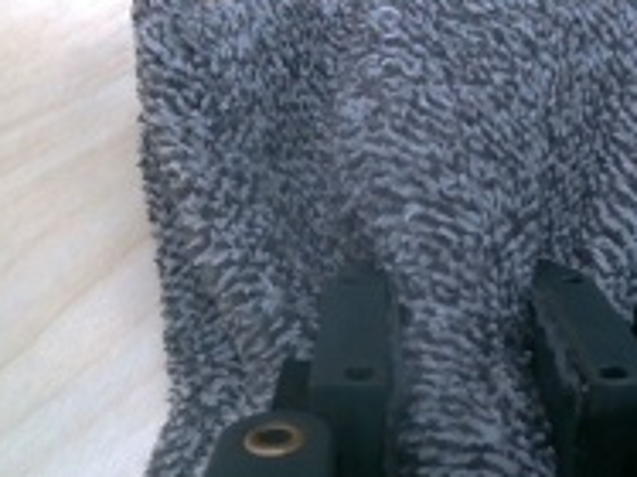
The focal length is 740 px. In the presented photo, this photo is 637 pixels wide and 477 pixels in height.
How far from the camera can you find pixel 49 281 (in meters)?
0.13

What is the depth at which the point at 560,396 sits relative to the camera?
70mm

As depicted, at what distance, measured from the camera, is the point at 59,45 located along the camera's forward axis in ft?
0.49

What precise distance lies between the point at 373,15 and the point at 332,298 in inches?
1.53

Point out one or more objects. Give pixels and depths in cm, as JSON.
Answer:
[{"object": "bunched grey cloth", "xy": [430, 124], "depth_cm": 8.8}]

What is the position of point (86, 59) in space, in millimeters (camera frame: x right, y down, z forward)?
(-44, -34, 147)

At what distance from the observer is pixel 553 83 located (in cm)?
9.3

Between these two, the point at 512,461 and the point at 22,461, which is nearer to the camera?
the point at 512,461

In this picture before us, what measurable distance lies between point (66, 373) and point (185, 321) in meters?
0.02

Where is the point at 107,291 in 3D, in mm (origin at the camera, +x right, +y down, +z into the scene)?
(-35, 9, 126)

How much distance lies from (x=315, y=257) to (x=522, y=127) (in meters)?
0.03

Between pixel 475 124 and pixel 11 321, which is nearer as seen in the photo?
pixel 475 124

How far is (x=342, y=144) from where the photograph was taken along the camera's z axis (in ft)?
0.30

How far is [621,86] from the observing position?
0.10 meters

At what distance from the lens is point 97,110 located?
14.2 centimetres

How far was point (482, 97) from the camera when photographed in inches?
3.54

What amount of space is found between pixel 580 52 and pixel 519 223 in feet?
0.09
